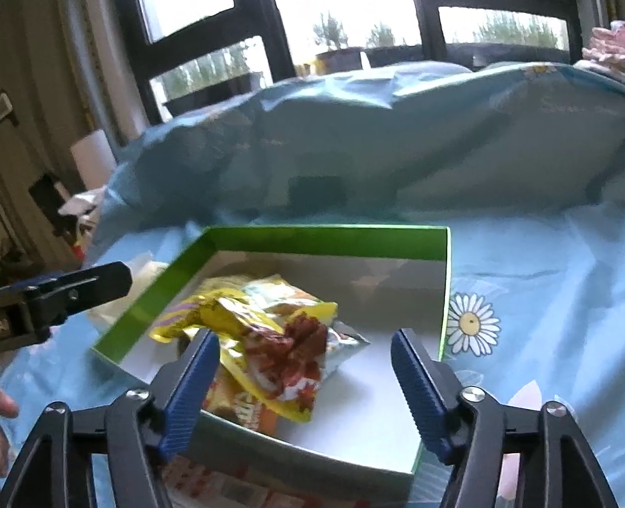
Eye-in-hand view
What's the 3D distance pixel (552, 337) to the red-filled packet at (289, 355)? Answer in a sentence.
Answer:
From pixel (552, 337) to the red-filled packet at (289, 355) it is 21.0 cm.
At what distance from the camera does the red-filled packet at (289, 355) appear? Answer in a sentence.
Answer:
The scene depth at the red-filled packet at (289, 355) is 18.2 cm.
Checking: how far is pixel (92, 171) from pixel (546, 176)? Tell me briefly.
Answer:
The distance of pixel (92, 171) from pixel (546, 176) is about 134.0 cm.
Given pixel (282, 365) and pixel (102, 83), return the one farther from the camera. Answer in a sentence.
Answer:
Between pixel (282, 365) and pixel (102, 83), the one lying at greater depth is pixel (102, 83).
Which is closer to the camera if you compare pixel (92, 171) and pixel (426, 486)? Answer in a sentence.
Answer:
Comparing how far pixel (92, 171) and pixel (426, 486) are from the camera, the nearer is pixel (426, 486).
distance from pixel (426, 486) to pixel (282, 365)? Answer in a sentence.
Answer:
Taking depth into account, pixel (426, 486) and pixel (282, 365) are 12.4 cm apart.
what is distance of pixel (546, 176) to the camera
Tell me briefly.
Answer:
The camera sees pixel (546, 176) at a depth of 35.1 cm.
